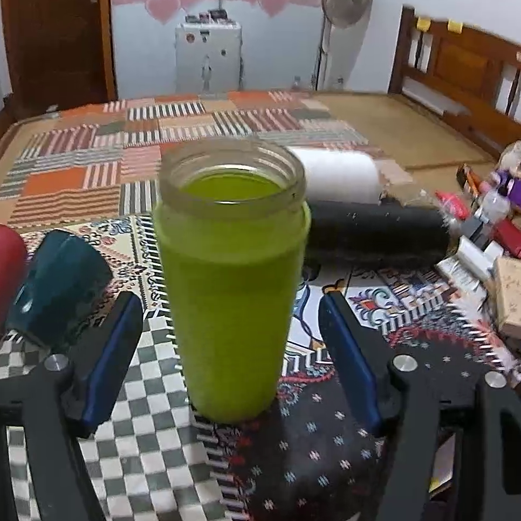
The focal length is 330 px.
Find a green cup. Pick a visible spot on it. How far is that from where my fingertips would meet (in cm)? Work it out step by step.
Where the fingertips would meet: at (231, 298), depth ≈ 13.1 cm
Green cup: at (232, 280), depth ≈ 11.2 cm
Forward = object depth - fingertip depth = 11.2 - 13.1 = -1.9 cm
Right of the fingertips ≈ 0.0 cm
Down from the fingertips ≈ -1.1 cm
Straight-line distance = sqrt(forward^2 + right^2 + down^2) = sqrt((-1.9)^2 + 0.0^2 + (-1.1)^2) = 2.2 cm
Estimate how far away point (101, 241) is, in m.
0.351
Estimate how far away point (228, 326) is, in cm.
12.7
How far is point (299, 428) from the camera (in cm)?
19.0
